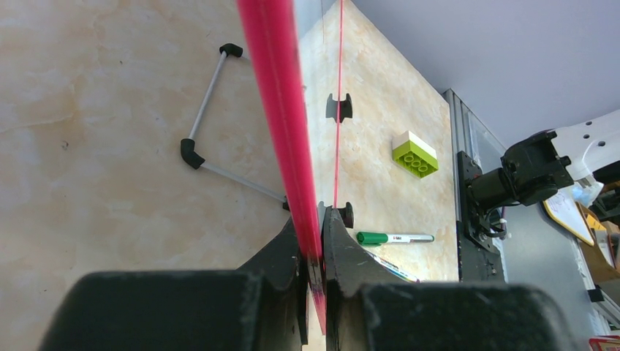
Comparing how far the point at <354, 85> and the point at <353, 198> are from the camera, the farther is the point at <354, 85>.
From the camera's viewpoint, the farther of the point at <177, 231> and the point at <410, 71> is the point at <410, 71>.
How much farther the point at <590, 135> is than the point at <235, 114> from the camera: 11.7 cm.
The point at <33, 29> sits 21.8 cm from the camera.
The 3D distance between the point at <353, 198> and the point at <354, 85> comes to 19.9 cm.
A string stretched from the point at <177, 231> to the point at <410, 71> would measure 57.7 cm.
